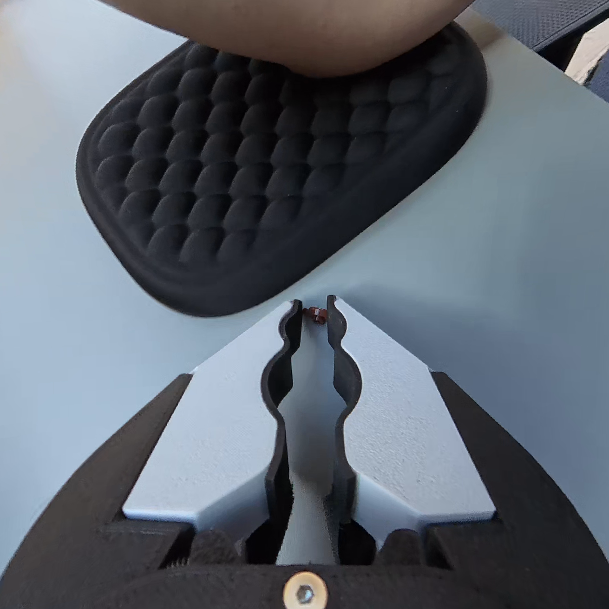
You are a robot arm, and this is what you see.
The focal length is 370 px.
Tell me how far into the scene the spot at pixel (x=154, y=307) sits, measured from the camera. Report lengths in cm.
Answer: The spot at pixel (x=154, y=307) sits about 17.0 cm away.
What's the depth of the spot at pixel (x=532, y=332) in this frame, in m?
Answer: About 0.142 m from the camera.
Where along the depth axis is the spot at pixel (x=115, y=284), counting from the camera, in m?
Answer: Depth: 0.177 m.
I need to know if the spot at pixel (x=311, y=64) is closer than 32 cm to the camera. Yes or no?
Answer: Yes
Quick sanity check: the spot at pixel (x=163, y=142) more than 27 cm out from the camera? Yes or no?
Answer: No
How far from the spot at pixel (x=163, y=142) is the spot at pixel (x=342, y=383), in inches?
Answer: Around 5.4 in, point to point.
